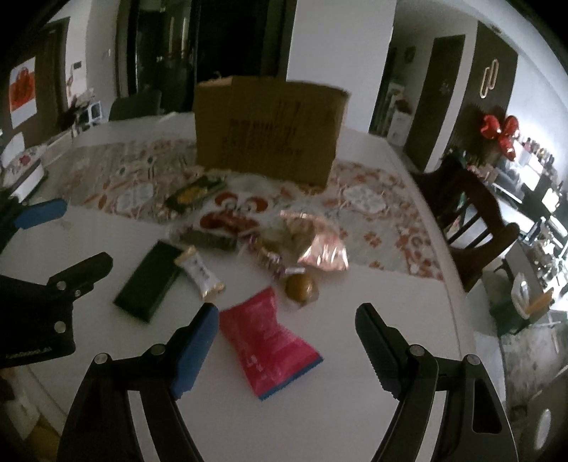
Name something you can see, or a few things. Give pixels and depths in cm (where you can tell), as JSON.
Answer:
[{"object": "cardboard box", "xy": [266, 128], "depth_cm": 28.2}, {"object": "white bar", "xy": [200, 272], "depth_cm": 19.5}, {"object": "wooden chair", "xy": [472, 227]}, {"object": "shiny bag", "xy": [312, 245], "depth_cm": 20.3}, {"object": "pink packet", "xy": [266, 341], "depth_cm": 14.6}, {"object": "round brown snack", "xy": [300, 288], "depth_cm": 19.1}]

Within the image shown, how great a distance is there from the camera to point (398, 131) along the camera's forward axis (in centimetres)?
278.3

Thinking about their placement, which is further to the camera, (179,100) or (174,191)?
(179,100)

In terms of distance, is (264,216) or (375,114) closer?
(264,216)

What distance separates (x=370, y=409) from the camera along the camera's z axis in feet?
0.433

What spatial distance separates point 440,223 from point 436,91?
9.394 feet

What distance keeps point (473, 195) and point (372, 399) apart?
53.3 cm

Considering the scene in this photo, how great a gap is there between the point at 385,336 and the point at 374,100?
1503 mm

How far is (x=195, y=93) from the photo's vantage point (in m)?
0.253

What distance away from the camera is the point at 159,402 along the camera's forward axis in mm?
46

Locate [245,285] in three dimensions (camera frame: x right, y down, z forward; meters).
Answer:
(-0.040, 0.039, 0.204)

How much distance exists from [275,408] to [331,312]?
0.101 m

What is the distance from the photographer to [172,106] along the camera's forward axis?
139.2 cm

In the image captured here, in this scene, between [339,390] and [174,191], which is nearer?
[339,390]

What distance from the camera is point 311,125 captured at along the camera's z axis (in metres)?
0.265

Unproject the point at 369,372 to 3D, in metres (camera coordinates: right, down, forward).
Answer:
(0.070, 0.110, 0.156)

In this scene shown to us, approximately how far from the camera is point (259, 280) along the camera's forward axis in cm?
21.1

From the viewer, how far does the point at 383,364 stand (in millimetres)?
75
